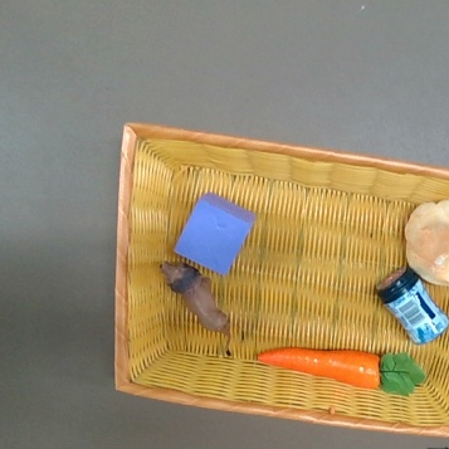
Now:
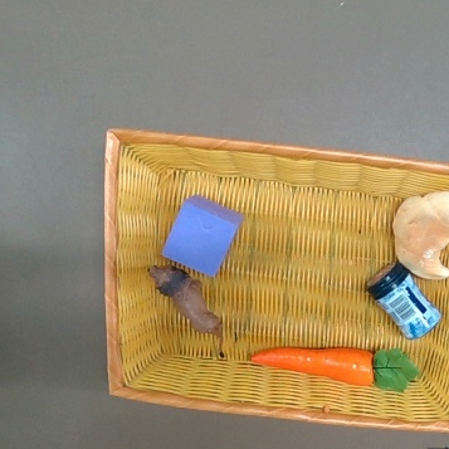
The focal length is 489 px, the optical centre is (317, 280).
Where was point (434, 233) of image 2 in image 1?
[447, 240]
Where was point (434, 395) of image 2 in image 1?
[438, 400]
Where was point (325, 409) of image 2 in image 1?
[330, 411]
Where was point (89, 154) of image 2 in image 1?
[102, 146]
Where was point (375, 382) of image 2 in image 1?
[381, 386]
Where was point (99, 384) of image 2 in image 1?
[105, 379]
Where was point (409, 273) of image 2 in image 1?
[419, 278]
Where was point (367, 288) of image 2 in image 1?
[377, 292]
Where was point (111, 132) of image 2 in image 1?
[128, 126]
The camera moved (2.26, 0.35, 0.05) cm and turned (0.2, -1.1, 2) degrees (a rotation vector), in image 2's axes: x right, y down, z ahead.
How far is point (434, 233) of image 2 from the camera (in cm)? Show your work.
Match in image 1: (447, 240)
Lens distortion: small
With the camera's turn undone = (447, 240) rotated by (-0.2, 1.1, -2) degrees = (456, 237)
Disparity in x = 456 - 434 = 22 px
Pixels from centre = 456 - 317 = 139 px
Depth = (focal length × move right - pixels from centre × move ahead) / disparity = (489 × 2.26 - 139 × 0.05) / 22 = (1105.14 - 6.95) / 22 = 1098.19 / 22 = 49.9 cm
